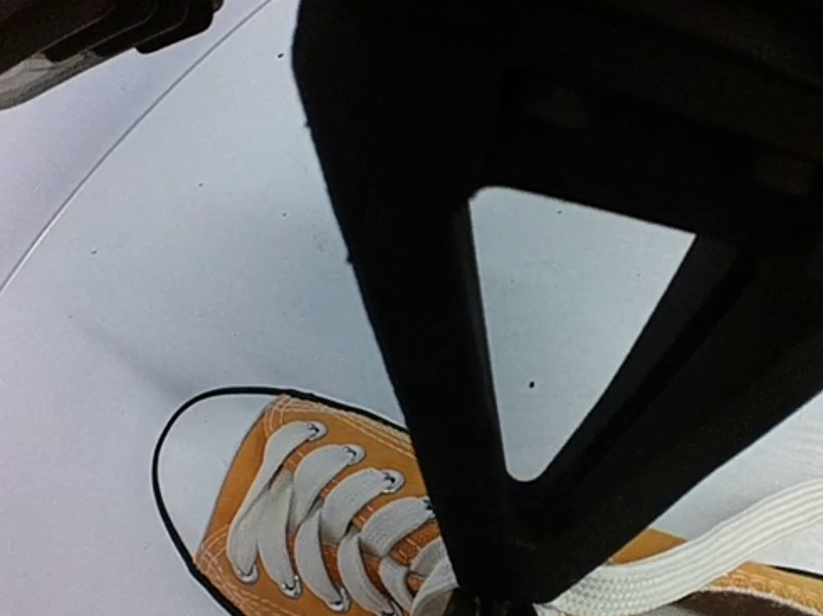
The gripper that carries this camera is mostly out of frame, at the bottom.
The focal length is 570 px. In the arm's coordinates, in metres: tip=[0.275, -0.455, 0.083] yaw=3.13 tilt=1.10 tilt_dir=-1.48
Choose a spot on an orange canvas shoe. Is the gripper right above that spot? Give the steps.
Orange canvas shoe: at (293, 501)
Where the gripper would land: (498, 587)
Gap right in the picture ≈ -0.062 m
Gap up in the picture ≈ 0.026 m
Picture right, in the arm's axes = (cos(yaw), sin(yaw)) = (cos(3.13), sin(3.13)) = (-1.000, 0.012)
Picture up, in the arm's axes = (-sin(yaw), cos(yaw)) = (-0.012, -1.000)
Move = gap right × picture right + gap up × picture up = -0.062 × (-1.000, 0.012) + 0.026 × (-0.012, -1.000) = (0.062, -0.027) m
Goal = tip + move = (0.275, -0.455) + (0.062, -0.027) = (0.337, -0.482) m
Length of the move = √(0.062² + (-0.027)²) = 0.068 m
Lined up (within 0.02 m)? 0.068 ≥ 0.02, so no
